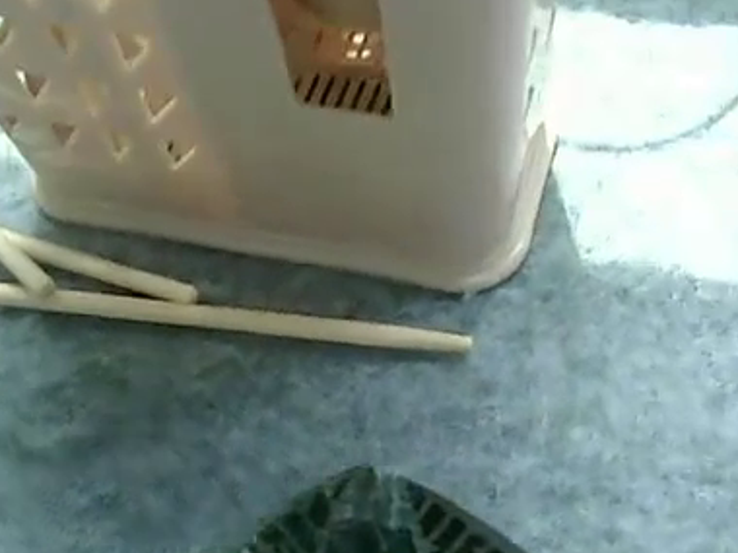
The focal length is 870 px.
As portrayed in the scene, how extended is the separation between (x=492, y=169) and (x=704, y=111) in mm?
94

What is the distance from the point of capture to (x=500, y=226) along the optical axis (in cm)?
21.4

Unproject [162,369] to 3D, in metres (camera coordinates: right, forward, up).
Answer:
(-0.051, 0.222, -0.023)

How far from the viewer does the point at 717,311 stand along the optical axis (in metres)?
0.214

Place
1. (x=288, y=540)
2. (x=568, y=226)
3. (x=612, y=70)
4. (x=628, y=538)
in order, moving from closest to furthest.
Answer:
(x=288, y=540)
(x=628, y=538)
(x=568, y=226)
(x=612, y=70)

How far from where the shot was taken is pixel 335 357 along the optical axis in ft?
0.717

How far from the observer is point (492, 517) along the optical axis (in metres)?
0.191

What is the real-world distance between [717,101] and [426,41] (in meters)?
0.128

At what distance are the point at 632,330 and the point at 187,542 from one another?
0.383ft

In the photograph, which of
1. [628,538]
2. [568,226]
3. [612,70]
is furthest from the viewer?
[612,70]

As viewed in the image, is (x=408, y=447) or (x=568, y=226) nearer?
(x=408, y=447)

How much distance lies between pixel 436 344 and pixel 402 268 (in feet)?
0.077

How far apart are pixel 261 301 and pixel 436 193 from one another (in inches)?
2.32

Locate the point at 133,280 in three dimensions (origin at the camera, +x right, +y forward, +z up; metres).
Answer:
(-0.061, 0.233, -0.001)

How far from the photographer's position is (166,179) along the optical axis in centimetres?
22.7

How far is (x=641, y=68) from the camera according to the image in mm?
264

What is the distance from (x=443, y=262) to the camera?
22.2 centimetres

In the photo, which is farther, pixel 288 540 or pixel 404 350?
pixel 404 350

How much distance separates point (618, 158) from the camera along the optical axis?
24.6cm

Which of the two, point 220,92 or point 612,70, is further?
point 612,70

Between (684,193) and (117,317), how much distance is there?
15.4cm

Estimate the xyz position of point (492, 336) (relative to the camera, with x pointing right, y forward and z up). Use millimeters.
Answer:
(31, 217, -15)

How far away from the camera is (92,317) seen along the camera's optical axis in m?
0.234
